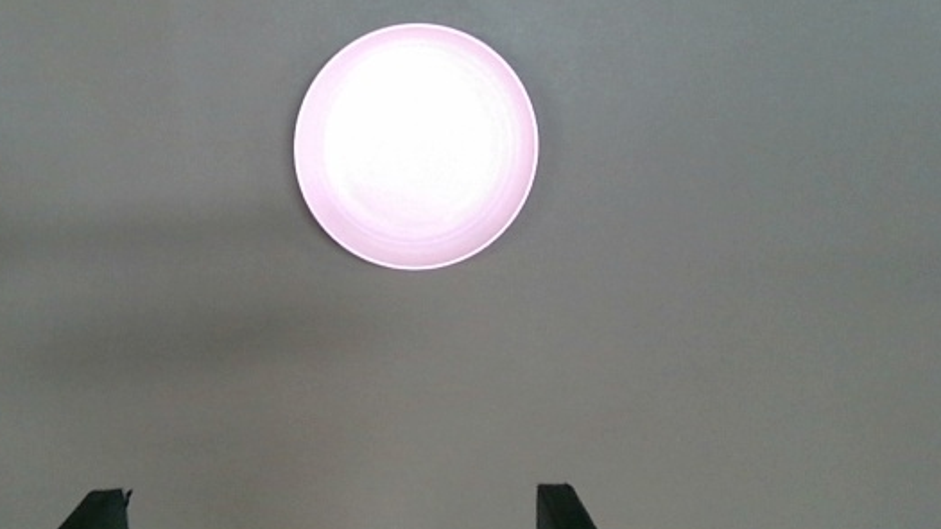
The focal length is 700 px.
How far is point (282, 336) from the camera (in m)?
0.609
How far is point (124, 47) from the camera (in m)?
0.559
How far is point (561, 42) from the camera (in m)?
0.572
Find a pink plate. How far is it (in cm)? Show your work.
Position in the image: (414, 144)
Endpoints: (293, 147), (538, 147)
Span in the image = 538 - 293 = 245 px
Physical span ~ 20.0 cm
Distance = focal length * physical span / span in the image = 700 * 20.0 / 245 = 57.1 cm
